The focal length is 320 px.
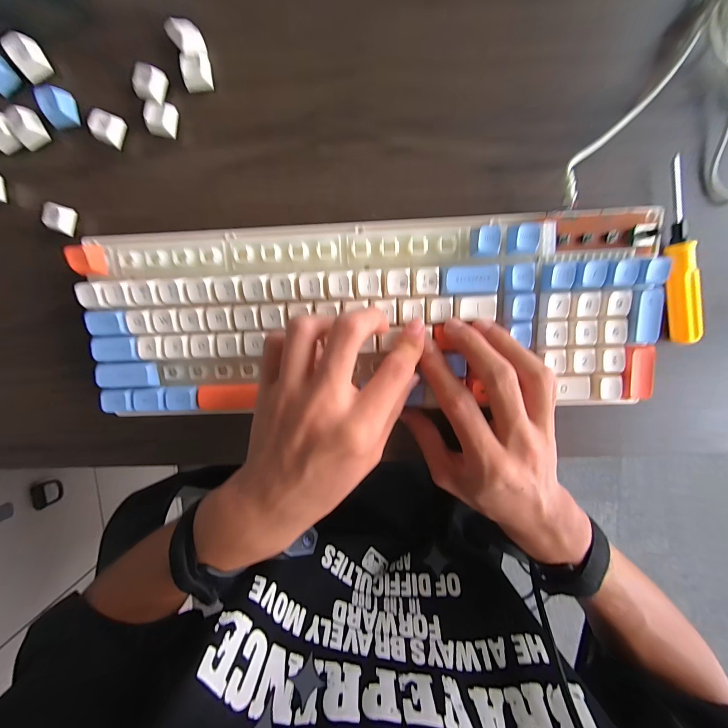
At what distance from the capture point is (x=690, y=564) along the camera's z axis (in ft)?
3.624

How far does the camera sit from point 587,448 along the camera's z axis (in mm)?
1077

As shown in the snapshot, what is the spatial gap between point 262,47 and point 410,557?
1.527 feet

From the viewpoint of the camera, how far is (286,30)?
22.8 centimetres

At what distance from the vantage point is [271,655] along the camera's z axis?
238 millimetres

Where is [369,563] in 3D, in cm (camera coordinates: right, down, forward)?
(0.6, 21.0, 33.4)

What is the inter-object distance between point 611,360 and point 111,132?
380mm

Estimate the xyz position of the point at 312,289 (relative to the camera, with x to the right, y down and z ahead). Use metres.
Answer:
(-0.034, -0.049, 0.208)

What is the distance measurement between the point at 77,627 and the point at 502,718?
12.94 inches

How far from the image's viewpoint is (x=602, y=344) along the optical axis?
0.688 ft

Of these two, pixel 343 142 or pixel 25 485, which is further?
pixel 25 485

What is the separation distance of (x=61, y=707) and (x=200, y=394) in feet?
0.798

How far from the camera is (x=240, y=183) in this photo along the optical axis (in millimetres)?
235

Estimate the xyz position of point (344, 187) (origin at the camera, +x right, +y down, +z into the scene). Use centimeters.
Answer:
(-1.4, -12.7, 22.8)

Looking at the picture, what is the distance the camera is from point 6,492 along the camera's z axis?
0.570m

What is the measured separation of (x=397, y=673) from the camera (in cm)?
24.1

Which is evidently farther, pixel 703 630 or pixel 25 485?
pixel 703 630

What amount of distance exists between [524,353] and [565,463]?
3.763ft

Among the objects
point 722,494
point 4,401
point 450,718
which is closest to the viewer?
point 450,718

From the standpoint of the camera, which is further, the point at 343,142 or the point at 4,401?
the point at 4,401

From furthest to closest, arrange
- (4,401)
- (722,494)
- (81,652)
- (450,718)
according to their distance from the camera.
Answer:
1. (722,494)
2. (4,401)
3. (81,652)
4. (450,718)

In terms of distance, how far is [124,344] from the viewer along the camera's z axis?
22.3 centimetres

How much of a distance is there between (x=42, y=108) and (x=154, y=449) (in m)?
0.812
